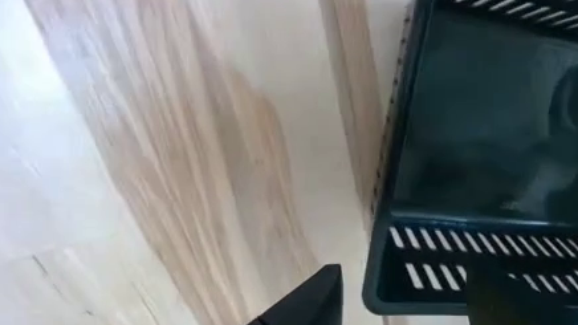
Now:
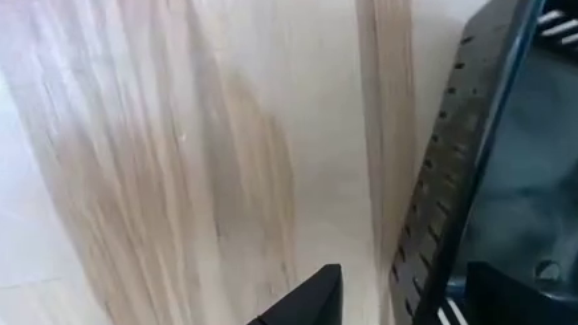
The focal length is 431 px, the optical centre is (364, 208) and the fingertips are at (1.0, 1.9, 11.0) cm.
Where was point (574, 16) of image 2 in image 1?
out of view
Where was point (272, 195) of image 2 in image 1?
[271, 159]
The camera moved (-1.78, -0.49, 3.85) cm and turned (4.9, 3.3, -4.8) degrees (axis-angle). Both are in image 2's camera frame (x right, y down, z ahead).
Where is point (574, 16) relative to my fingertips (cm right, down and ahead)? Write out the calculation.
In image 1: out of view, so can't triangulate
Depth by eye ≈ 11.9 cm
Right of the camera = (x − centre x) × depth ÷ focal length = (574 − 364) × 11.9 ÷ 431 = 5.8 cm
Down from the camera = (y − centre y) × depth ÷ focal length = (16 − 208) × 11.9 ÷ 431 = -5.3 cm
Offset = (right, down, depth) − fingertips = (5.8, -5.3, 11.9) − (1.0, 1.9, 11.0) = (4.8, -7.2, 0.9) cm
Between the fingers? no
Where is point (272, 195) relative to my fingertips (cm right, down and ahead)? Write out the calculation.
In image 1: (271, 159)
Lens distortion: small
Corrected for the turn = (271, 159) rotated by (-4.9, -3.3, 4.8) degrees = (248, 187)
Disparity in x = 248 − 272 = -24 px
Pixels from centre = 248 − 364 = -116 px
Depth = (focal length × move right − pixels from centre × move ahead) ÷ disparity = (431 × (-1.78) − (-116) × 3.85) ÷ (-24) = (-767.18 − (-446.6)) ÷ (-24) = -320.58 ÷ (-24) = 13.4 cm
Right of the camera = (x − centre x) × depth ÷ focal length = (272 − 364) × 13.4 ÷ 431 = -2.9 cm
Down from the camera = (y − centre y) × depth ÷ focal length = (195 − 208) × 13.4 ÷ 431 = -0.4 cm
Offset = (right, down, depth) − fingertips = (-2.9, -0.4, 13.4) − (1.0, 1.9, 11.0) = (-3.9, -2.3, 2.4) cm
Between the fingers? no
